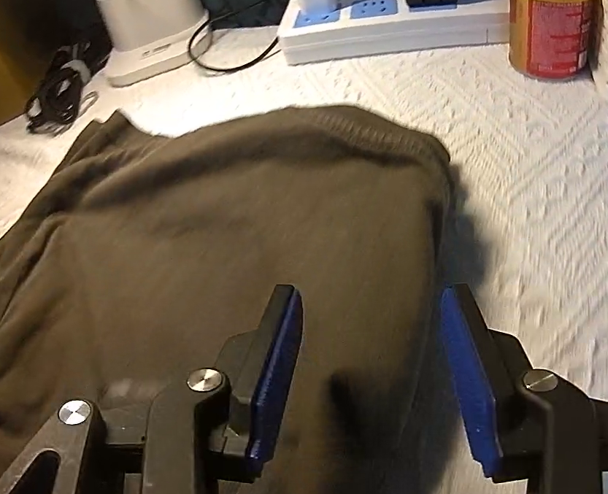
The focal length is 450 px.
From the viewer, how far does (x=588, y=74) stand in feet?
0.731

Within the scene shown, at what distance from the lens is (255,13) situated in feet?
1.194

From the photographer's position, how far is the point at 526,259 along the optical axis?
6.71 inches

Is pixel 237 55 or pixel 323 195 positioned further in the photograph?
pixel 237 55

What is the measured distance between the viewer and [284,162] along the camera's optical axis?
0.203 metres

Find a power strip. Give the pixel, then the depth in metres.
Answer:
(392, 22), 0.265 metres

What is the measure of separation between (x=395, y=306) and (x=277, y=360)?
0.063 metres

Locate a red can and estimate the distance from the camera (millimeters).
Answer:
[552,22], 199 millimeters

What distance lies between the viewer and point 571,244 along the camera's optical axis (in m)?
0.167

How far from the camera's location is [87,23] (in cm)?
40.6

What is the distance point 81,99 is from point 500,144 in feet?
1.142

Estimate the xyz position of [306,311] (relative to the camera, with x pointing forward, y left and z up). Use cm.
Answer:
(15.8, -0.1, -2.3)

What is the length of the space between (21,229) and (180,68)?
0.190 metres

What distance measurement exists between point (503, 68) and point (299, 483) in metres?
0.258

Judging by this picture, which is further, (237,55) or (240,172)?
(237,55)

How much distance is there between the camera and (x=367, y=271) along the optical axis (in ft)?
0.514

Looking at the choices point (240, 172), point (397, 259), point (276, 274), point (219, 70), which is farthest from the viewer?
point (219, 70)

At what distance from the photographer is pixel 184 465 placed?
0.064 metres

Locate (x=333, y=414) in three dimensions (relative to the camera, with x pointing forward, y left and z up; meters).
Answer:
(0.134, -0.008, -0.053)
